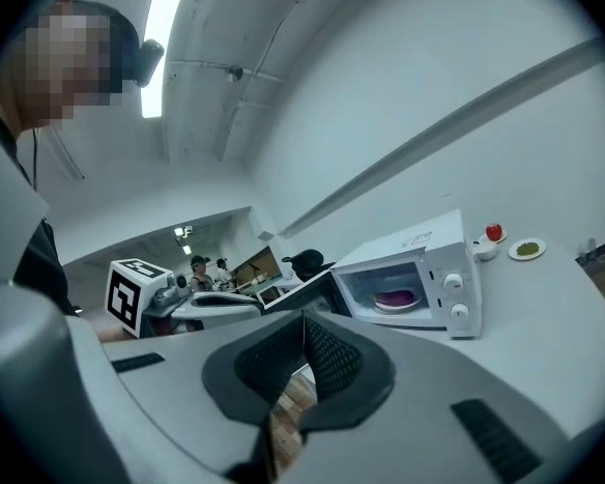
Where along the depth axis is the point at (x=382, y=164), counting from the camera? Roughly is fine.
The point at (x=382, y=164) sits about 4 feet away.

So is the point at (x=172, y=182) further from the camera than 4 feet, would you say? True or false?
True

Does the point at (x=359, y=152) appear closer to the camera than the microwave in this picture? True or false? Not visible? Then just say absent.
False

